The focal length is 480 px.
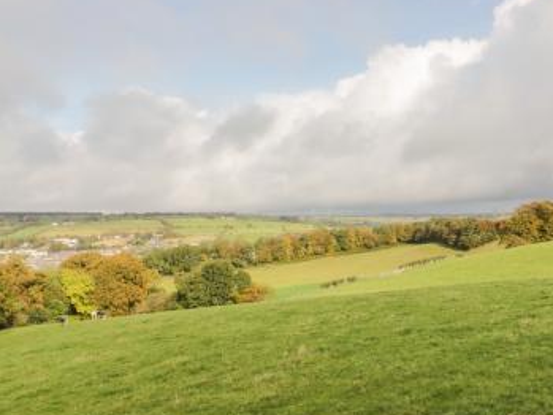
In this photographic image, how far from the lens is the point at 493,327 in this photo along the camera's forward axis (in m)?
16.3

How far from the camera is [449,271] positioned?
2177 inches

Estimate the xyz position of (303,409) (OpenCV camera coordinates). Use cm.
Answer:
(77, 510, 1187)

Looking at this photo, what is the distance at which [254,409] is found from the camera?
12591 millimetres

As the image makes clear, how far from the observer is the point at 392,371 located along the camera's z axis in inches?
535

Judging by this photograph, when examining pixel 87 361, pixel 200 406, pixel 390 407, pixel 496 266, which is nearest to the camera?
pixel 390 407

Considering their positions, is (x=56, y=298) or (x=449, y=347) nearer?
(x=449, y=347)

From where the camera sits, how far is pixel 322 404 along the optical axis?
1198 centimetres

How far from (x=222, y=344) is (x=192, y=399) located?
6.76m

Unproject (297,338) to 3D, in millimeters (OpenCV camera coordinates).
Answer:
(1026, 5494, 19788)

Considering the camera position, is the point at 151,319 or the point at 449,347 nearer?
the point at 449,347

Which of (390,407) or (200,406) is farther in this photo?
(200,406)

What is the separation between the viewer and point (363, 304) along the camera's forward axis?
1004 inches

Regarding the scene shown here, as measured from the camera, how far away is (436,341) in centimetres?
1587

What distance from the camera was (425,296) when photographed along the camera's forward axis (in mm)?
25614

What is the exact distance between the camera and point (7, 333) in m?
48.9

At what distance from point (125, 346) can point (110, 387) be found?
291 inches

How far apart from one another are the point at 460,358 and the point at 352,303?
13.3 m

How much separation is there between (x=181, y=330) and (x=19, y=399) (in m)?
9.36

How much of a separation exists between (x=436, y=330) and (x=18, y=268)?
73571 millimetres

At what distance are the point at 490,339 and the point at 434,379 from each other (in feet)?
11.8

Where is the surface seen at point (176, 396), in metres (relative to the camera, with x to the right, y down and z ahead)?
(-2.84, 5.77, 14.94)

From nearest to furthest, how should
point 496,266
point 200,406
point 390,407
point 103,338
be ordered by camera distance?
point 390,407
point 200,406
point 103,338
point 496,266
